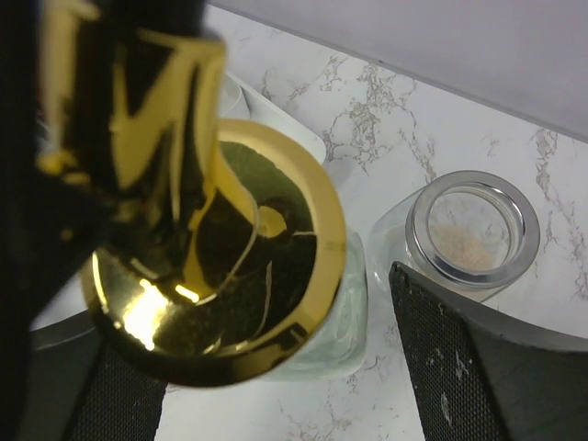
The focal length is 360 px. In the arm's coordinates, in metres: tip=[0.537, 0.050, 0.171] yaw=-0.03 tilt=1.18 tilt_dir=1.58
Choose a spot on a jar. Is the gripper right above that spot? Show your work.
Jar: pixel (466, 230)
Going straight down, the gripper lands at: (304, 305)
Offset right in the picture ≈ 0.137 m
Offset up in the picture ≈ 0.059 m
Picture right, in the arm's axes = (cos(yaw), sin(yaw)) = (cos(-0.03), sin(-0.03)) = (1.000, -0.030)
Picture up, in the arm's axes = (-sin(yaw), cos(yaw)) = (0.030, 1.000)
Move = offset right × picture right + offset up × picture up = 0.137 × (1.000, -0.030) + 0.059 × (0.030, 1.000) = (0.139, 0.055) m
Goal = tip + move = (0.537, 0.050) + (0.139, 0.055) = (0.676, 0.105) m
Length of the move = √(0.139² + 0.055²) = 0.149 m
Lined up (within 0.02 m)? 0.149 ≥ 0.02, so no
